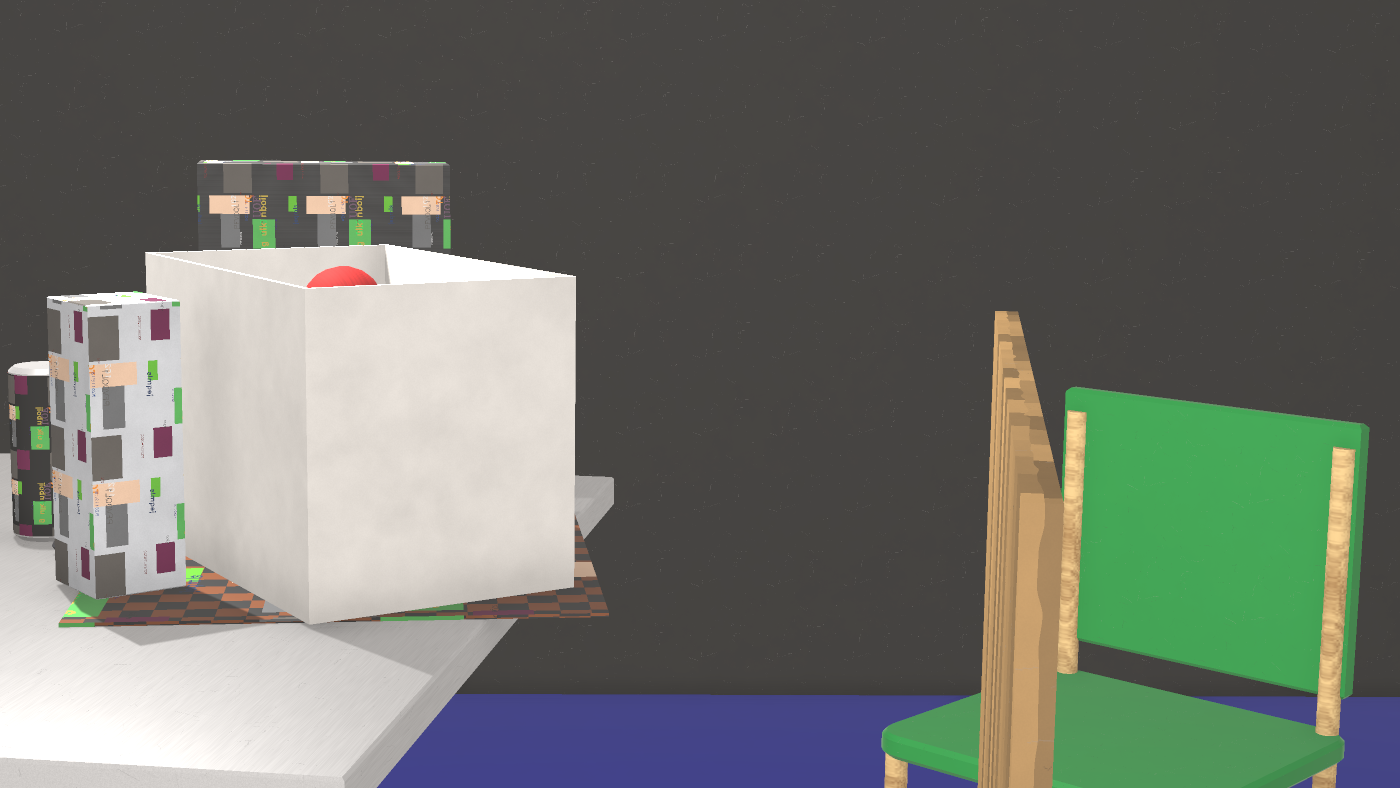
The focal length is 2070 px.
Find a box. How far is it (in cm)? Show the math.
Position in the image: (117, 442)
Edges: (112, 293), (122, 595)
Apparent size = √((122 − 112)² + (595 − 293)²) = 302 px
Actual size ≈ 20.6 cm
Distance from the camera = focal length × actual size ÷ apparent size = 2070 × 20.6 ÷ 302 = 141.2 cm
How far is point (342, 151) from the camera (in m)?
4.070
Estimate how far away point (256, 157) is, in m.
4.066
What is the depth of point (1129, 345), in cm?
418.8
